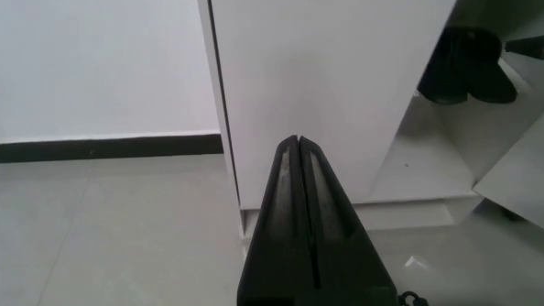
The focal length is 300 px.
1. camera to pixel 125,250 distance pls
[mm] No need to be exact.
610 mm
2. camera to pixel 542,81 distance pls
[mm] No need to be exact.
413 mm
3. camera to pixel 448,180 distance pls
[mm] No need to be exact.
565 mm
